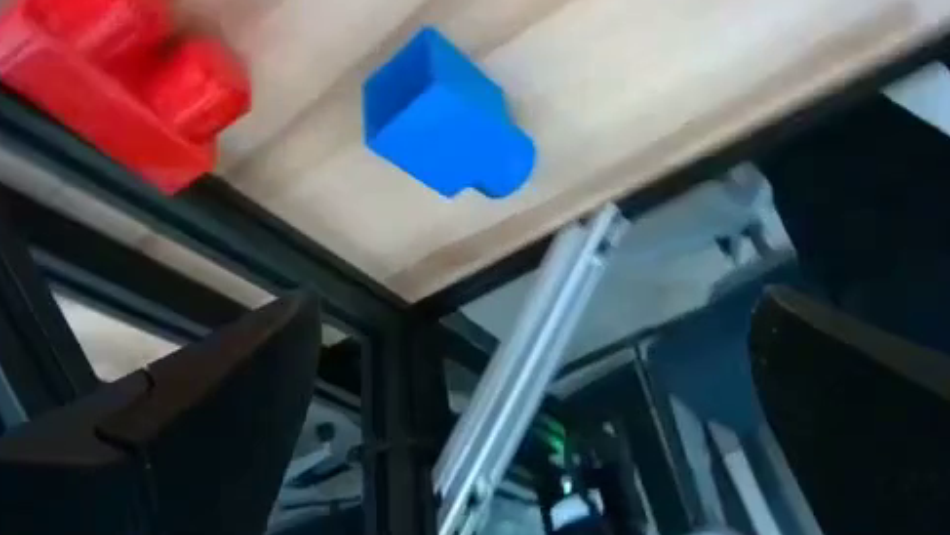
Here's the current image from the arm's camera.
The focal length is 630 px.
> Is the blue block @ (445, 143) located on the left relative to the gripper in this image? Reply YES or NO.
YES.
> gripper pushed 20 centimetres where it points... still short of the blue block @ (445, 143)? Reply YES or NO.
NO.
